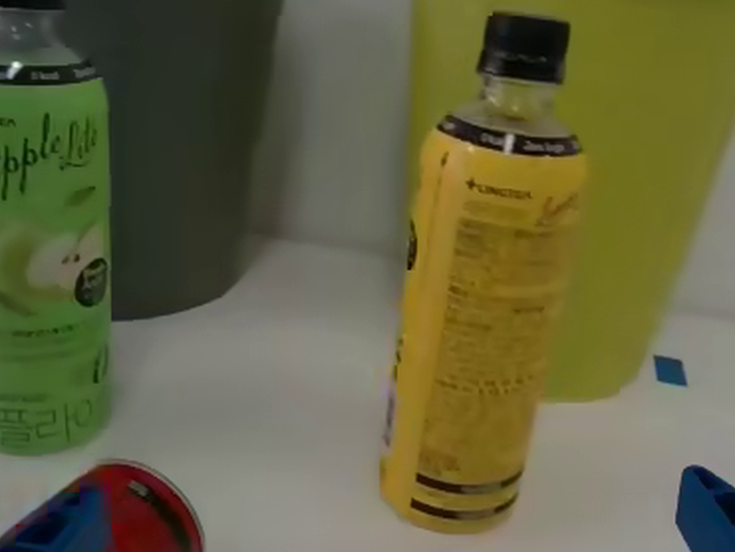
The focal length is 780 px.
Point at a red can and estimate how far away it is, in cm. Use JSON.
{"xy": [157, 541], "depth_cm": 24.5}
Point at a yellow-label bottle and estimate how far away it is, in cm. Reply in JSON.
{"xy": [495, 219], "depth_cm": 26.7}
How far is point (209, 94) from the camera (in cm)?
42.8
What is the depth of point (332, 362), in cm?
44.7
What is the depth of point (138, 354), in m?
0.428
